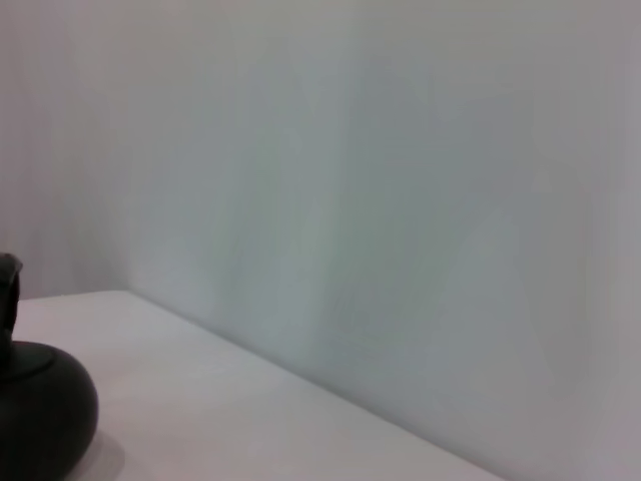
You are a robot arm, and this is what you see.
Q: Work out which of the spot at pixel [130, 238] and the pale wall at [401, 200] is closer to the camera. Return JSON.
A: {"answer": "pale wall at [401, 200]"}
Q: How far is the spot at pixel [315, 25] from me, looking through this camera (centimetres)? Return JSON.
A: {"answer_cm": 57.4}
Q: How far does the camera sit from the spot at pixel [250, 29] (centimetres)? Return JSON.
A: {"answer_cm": 63.6}
